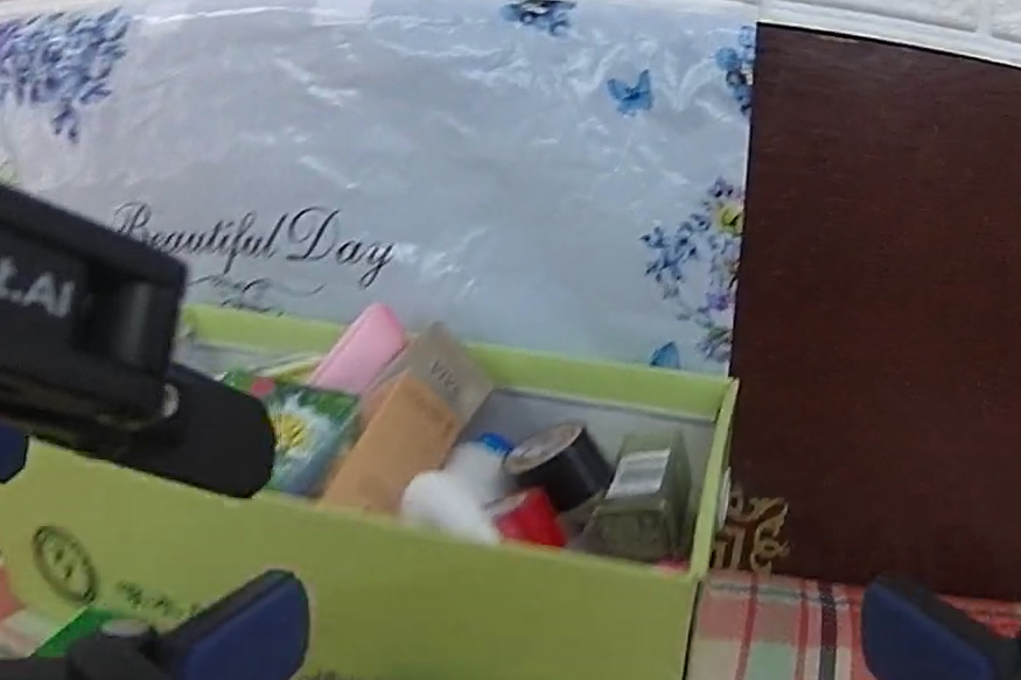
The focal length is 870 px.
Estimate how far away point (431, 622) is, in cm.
24.1
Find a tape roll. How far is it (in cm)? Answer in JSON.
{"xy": [556, 461], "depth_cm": 27.6}
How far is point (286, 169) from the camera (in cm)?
38.7
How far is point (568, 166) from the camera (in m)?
0.361
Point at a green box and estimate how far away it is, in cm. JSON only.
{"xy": [563, 645], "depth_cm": 23.4}
